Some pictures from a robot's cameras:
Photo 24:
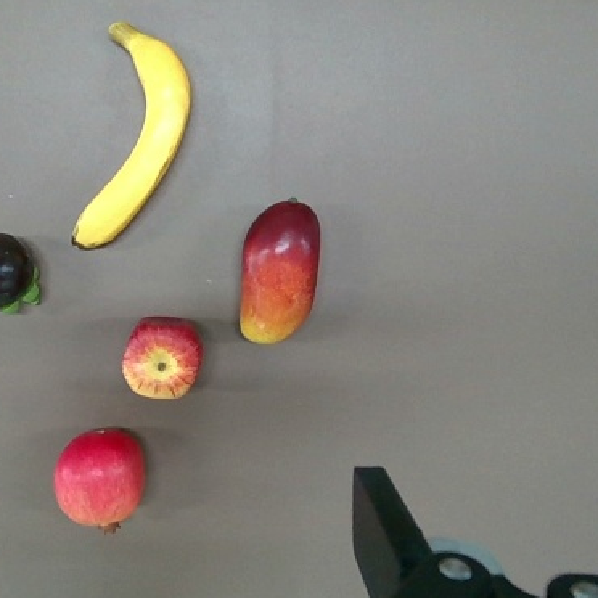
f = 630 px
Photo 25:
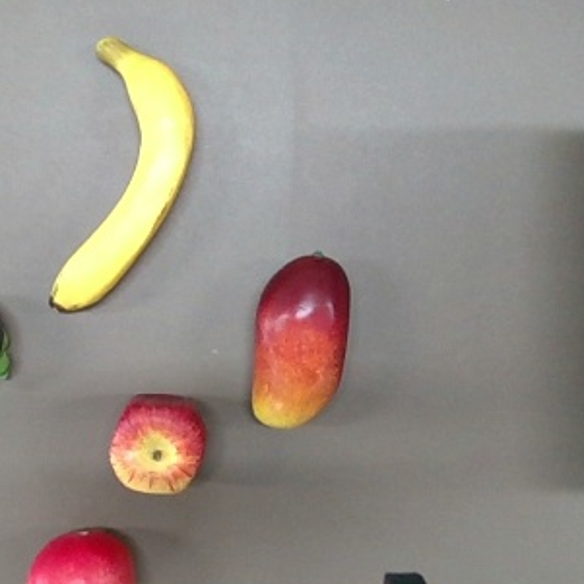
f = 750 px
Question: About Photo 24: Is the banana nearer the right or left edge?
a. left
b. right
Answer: a

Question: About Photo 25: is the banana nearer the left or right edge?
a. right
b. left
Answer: b

